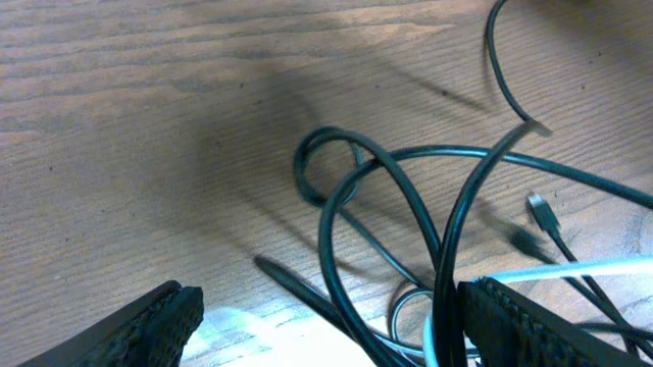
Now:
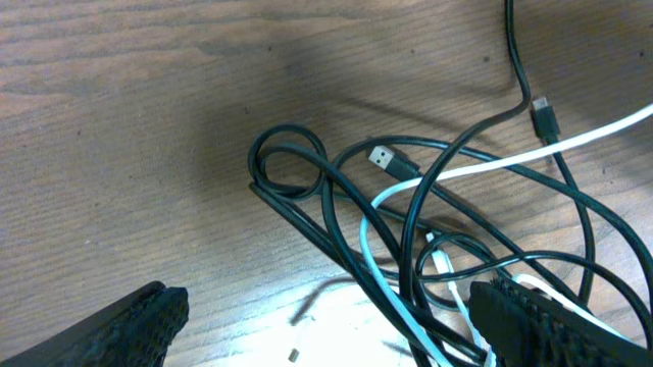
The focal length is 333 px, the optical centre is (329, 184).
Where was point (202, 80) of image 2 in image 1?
[176, 115]
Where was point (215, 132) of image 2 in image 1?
[188, 165]
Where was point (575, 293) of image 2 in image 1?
hidden
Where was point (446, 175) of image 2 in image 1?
hidden
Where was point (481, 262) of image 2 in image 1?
hidden
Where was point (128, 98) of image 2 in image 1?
[101, 134]
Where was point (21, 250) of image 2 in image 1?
out of view
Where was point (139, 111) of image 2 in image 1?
[112, 146]
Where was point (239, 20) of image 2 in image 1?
[212, 59]
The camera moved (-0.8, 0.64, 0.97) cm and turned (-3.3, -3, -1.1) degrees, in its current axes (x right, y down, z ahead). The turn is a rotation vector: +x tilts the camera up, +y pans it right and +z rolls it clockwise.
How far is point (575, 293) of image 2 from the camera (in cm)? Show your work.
In image 1: hidden, so can't triangulate
Depth ≈ 21.8 cm
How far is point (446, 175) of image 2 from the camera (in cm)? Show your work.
In image 1: hidden, so can't triangulate
Depth ≈ 21.2 cm
